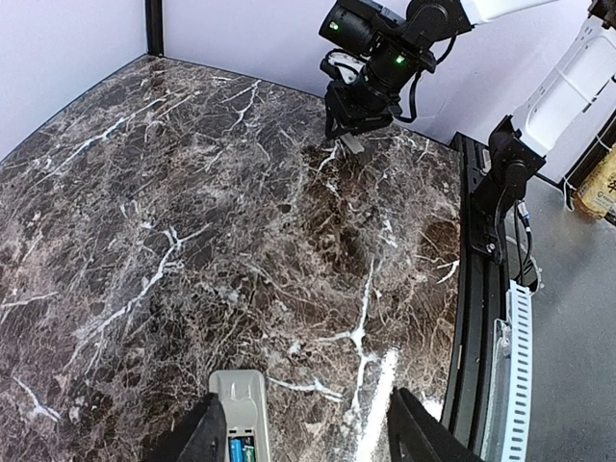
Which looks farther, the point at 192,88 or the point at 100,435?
the point at 192,88

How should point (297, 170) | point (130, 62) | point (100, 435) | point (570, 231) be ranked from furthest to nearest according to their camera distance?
point (130, 62) > point (570, 231) > point (297, 170) > point (100, 435)

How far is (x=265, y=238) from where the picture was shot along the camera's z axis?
0.377 meters

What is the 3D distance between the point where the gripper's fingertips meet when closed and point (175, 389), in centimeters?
22.2

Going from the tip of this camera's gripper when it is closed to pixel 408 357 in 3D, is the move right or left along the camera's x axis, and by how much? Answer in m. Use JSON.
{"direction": "right", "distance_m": 0.111}

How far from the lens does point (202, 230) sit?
0.370 metres

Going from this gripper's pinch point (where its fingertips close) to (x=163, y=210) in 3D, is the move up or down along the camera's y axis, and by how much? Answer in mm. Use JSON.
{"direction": "up", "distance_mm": 81}

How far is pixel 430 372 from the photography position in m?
0.308

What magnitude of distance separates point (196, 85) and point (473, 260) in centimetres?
55.2

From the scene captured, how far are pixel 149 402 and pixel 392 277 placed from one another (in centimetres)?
29.0

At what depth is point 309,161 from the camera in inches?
18.56

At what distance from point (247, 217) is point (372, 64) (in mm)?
239

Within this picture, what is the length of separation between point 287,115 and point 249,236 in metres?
0.259

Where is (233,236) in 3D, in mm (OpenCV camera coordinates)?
(-76, 5, 372)

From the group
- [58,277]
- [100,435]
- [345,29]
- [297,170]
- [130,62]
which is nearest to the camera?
[100,435]

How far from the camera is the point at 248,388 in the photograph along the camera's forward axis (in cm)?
25.7

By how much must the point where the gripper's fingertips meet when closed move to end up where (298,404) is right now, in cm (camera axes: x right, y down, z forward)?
(-0.3, 10.3, 18.1)

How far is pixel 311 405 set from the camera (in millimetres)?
274

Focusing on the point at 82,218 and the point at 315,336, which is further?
the point at 82,218

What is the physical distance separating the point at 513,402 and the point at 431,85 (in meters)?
0.561

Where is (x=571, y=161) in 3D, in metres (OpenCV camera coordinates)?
(0.591, -0.155, 0.539)

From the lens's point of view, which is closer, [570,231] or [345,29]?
[345,29]

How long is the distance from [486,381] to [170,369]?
1.095ft

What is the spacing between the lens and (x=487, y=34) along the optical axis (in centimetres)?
45.3

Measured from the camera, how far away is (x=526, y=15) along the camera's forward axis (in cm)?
39.5

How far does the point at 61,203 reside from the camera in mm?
354

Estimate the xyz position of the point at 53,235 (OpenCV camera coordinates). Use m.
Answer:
(-0.301, 0.004, 0.326)
